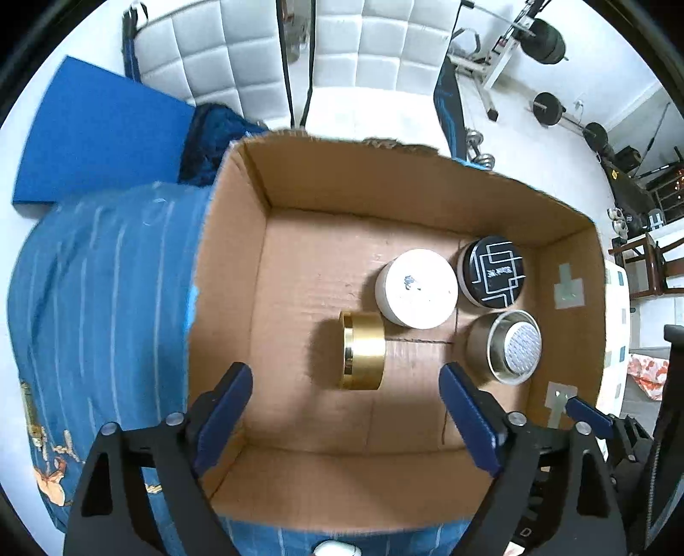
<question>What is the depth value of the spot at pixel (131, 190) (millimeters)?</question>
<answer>228 millimeters.</answer>
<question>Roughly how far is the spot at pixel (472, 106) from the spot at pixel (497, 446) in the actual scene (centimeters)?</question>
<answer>176.3 centimeters.</answer>
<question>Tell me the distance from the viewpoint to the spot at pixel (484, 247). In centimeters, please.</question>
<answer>22.0 centimeters.</answer>
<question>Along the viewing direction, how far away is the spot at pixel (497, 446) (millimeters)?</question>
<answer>59 millimeters.</answer>
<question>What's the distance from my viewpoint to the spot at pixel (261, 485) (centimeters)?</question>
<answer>15.0 centimeters.</answer>
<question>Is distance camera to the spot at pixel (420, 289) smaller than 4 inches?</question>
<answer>Nope.</answer>
